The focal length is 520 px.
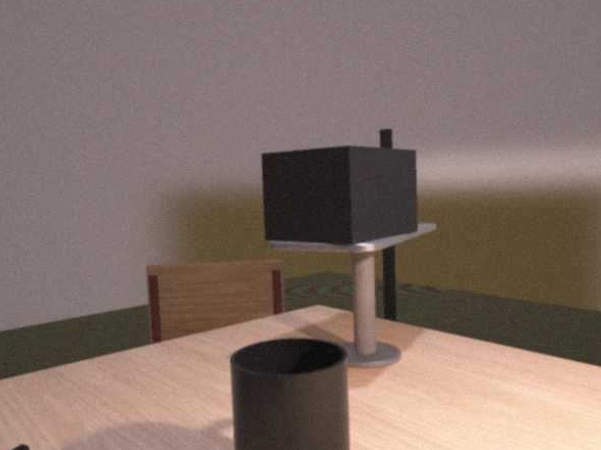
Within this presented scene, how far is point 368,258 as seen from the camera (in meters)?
0.661

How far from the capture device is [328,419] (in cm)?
35.6

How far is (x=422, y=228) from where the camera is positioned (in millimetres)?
682

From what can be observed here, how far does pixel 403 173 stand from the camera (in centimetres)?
61.1

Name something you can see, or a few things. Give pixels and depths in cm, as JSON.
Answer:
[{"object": "box", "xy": [339, 194], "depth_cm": 53.2}, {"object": "mug", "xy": [291, 428], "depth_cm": 34.7}]

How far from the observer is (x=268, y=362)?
42.5cm

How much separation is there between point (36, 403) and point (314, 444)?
0.375 m

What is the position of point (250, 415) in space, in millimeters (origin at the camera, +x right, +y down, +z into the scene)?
(-34, 130, 356)

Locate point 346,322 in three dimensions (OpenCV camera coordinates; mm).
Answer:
(76, 160, 856)

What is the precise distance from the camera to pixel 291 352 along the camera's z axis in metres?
0.428

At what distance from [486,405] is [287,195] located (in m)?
0.298

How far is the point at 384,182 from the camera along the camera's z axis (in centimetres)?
57.6

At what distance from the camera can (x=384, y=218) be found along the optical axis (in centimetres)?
57.7
